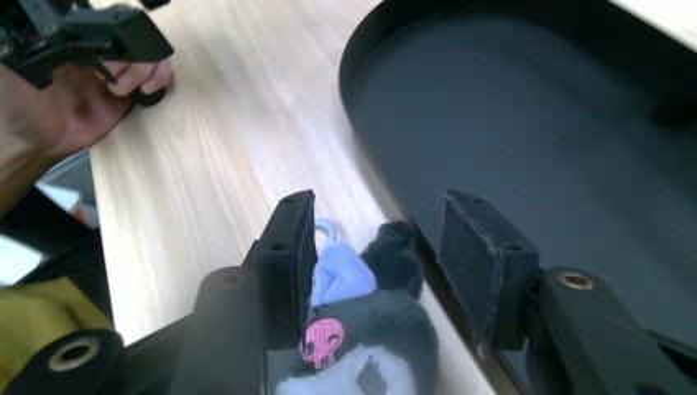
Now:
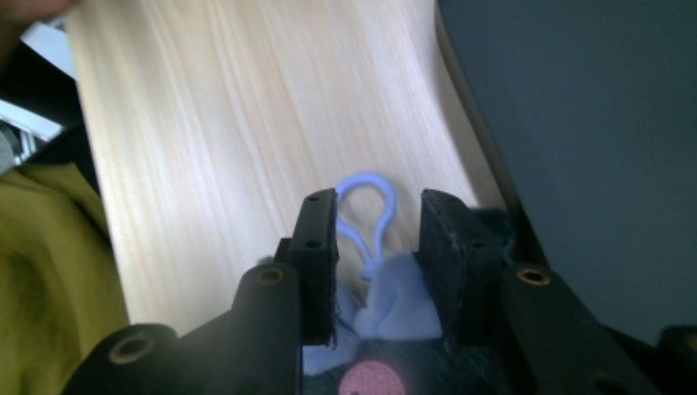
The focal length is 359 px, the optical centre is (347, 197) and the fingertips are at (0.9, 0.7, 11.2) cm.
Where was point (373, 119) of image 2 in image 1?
[317, 187]
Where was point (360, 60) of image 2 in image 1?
[305, 152]
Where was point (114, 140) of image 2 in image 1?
[121, 227]
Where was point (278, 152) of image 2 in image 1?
[251, 218]
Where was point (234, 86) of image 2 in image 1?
[217, 179]
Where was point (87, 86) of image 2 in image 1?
[104, 193]
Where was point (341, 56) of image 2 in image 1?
[292, 151]
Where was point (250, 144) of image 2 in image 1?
[230, 215]
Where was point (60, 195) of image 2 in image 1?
[50, 300]
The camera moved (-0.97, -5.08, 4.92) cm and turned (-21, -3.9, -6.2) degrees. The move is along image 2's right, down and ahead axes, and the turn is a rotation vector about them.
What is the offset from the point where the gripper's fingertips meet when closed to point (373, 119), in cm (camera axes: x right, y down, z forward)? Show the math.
In image 1: (317, 187)
Lens distortion: small
With the camera's turn undone = (317, 187) rotated by (21, 3.9, 6.2) degrees = (349, 46)
Shift in y = 46 - 119 = -73 px
Pixels from centre = 46 - 197 = -151 px
Depth = (focal length * move down - pixels from centre * move ahead) / shift = (359 * (-5.08) - (-151) * 4.92) / (-73) = (-1823.72 - (-742.92)) / (-73) = -1080.8 / (-73) = 14.8 cm
Right of the camera = (x - centre x) * depth / focal length = (373 - 347) * 14.8 / 359 = 1.1 cm
Down from the camera = (y - centre y) * depth / focal length = (119 - 197) * 14.8 / 359 = -3.2 cm
From the fingertips = (right, down, depth) - fingertips = (1.1, -3.2, 14.8) - (0.9, 0.7, 11.2) = (0.2, -3.9, 3.6) cm
Is that point where the fingertips would close? no
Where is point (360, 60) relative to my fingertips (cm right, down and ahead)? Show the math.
In image 1: (305, 152)
Lens distortion: small
With the camera's turn undone = (305, 152) rotated by (21, 3.9, 6.2) degrees = (340, 2)
Shift in y = 2 - 60 = -58 px
Pixels from centre = 2 - 197 = -195 px
Depth = (focal length * move down - pixels from centre * move ahead) / shift = (359 * (-5.08) - (-195) * 4.92) / (-58) = (-1823.72 - (-959.4)) / (-58) = -864.32 / (-58) = 14.9 cm
Right of the camera = (x - centre x) * depth / focal length = (360 - 347) * 14.9 / 359 = 0.5 cm
Down from the camera = (y - centre y) * depth / focal length = (60 - 197) * 14.9 / 359 = -5.7 cm
From the fingertips = (right, down, depth) - fingertips = (0.5, -5.7, 14.9) - (0.9, 0.7, 11.2) = (-0.4, -6.4, 3.7) cm
Is that point where the fingertips would close? no
